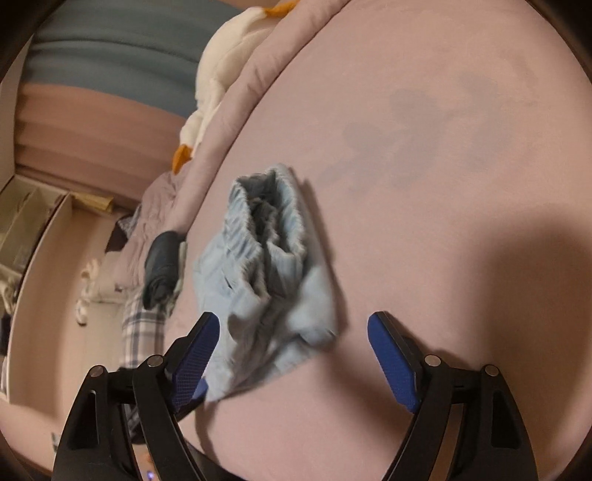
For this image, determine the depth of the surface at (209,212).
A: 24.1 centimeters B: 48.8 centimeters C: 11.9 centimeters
B
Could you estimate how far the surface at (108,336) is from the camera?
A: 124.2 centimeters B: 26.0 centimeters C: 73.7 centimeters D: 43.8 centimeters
C
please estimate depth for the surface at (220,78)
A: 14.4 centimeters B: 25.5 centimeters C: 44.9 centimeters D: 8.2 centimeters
C
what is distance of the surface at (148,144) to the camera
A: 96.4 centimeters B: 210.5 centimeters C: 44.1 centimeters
A
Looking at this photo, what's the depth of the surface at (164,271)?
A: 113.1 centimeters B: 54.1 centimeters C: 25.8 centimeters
B
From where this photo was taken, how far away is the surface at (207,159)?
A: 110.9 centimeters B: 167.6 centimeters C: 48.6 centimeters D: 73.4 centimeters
C
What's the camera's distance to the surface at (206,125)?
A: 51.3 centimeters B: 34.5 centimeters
A
